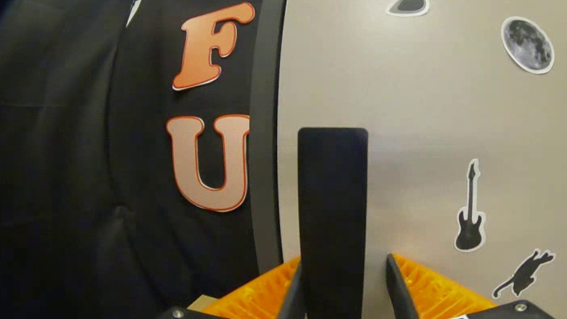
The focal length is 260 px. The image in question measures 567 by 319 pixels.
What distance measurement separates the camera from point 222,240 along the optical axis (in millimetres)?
694

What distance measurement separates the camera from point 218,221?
692 mm

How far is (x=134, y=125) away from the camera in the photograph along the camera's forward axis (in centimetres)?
75.4

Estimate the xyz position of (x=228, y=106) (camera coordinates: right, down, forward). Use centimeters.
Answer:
(-14.6, -15.2, 66.0)

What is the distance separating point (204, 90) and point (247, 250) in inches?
19.87

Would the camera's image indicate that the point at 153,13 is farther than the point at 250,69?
Yes

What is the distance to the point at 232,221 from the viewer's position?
0.678 metres

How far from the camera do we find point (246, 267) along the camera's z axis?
0.680m

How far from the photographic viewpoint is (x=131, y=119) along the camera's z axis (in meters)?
0.756

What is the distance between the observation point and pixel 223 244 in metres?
0.694

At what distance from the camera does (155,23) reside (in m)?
0.769

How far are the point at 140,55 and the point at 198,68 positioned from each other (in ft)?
0.993

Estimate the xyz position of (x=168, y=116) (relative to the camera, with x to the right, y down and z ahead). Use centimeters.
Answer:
(-34.6, -13.8, 72.2)

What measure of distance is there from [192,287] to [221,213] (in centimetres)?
36.6

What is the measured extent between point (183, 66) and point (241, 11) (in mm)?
254

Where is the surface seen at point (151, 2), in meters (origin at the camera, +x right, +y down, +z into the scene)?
(-0.606, -0.710, 0.797)

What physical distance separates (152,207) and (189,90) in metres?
0.418

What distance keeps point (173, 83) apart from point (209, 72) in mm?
132

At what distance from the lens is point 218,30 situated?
689 mm
